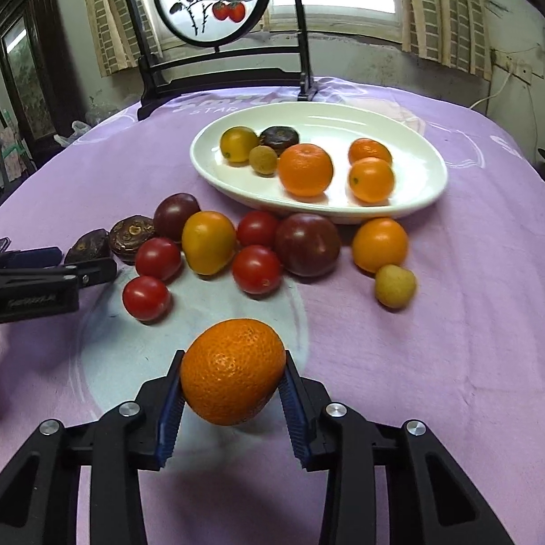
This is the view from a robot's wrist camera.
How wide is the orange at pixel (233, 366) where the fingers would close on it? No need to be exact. 4cm
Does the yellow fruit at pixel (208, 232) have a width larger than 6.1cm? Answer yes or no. no
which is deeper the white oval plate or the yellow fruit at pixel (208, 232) the white oval plate
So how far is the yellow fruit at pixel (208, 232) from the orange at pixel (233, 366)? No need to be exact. 10cm
